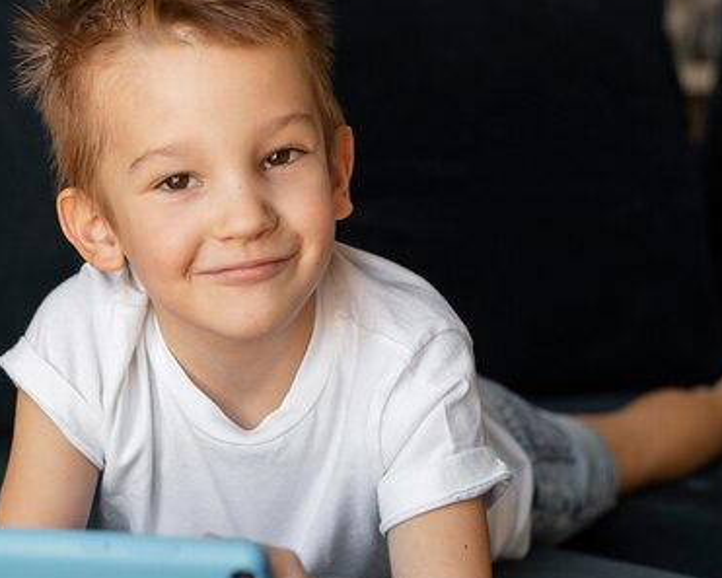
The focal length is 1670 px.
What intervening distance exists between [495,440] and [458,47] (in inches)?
26.7

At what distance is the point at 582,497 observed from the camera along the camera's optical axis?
1.58 m

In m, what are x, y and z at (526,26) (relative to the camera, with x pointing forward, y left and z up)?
(2.09, -0.20, 0.32)

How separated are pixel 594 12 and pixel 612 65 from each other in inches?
2.9

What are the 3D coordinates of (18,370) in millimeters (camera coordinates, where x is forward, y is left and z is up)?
(1249, 257, -61)

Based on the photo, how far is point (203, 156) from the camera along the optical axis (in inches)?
42.8

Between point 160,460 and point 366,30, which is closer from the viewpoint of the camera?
point 160,460

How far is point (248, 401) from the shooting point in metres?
1.27

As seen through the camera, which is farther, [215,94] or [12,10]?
[12,10]

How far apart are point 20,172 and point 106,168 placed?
0.64 m

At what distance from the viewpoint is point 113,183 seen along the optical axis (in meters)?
1.15

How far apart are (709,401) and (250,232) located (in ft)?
3.09

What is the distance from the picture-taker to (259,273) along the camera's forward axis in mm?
1104

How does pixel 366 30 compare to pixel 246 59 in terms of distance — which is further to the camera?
pixel 366 30

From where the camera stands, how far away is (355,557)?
1285 mm

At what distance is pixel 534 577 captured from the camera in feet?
4.40

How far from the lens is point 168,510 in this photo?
4.22ft

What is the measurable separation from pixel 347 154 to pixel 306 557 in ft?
1.02

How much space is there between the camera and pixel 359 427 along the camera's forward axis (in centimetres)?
124

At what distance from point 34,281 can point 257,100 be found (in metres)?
0.74

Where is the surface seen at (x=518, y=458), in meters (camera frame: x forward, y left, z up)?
(1.51, -0.14, -0.15)
